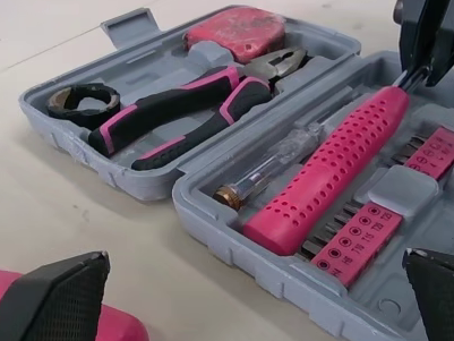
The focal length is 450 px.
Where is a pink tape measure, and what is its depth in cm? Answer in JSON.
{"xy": [236, 33], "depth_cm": 30.9}
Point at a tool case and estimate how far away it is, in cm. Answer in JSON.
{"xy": [317, 296], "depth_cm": 15.6}
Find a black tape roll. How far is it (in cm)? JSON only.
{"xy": [83, 100], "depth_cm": 27.1}
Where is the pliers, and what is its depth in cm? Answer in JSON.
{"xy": [181, 109], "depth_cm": 25.7}
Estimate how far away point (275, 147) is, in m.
0.222
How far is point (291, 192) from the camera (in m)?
0.189
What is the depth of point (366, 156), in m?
0.205
